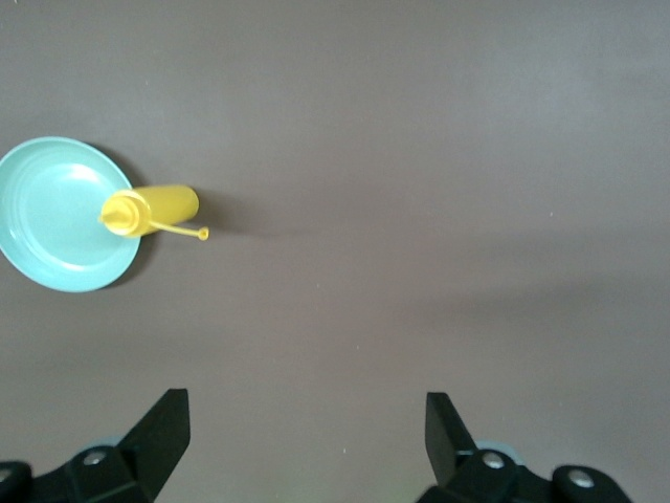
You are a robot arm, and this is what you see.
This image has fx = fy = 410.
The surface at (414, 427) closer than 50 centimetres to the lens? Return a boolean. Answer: false
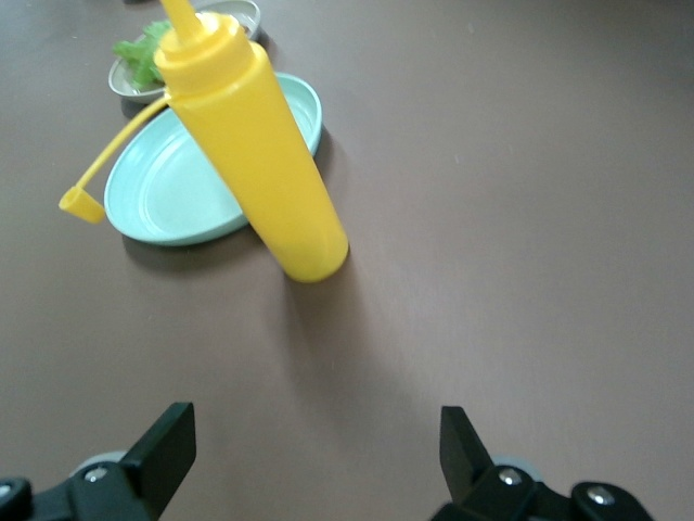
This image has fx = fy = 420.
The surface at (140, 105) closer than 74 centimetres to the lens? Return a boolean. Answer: true
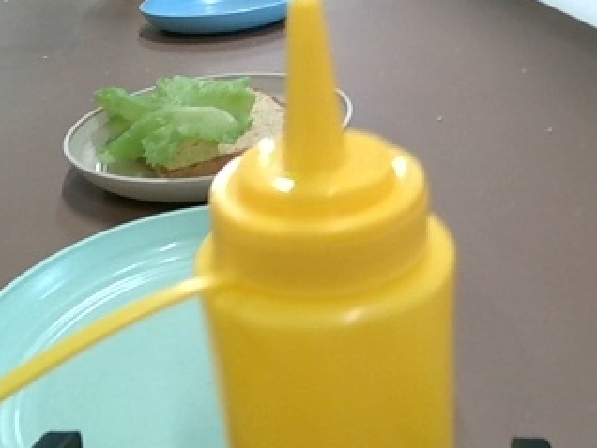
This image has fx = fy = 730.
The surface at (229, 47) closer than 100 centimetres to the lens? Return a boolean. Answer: true
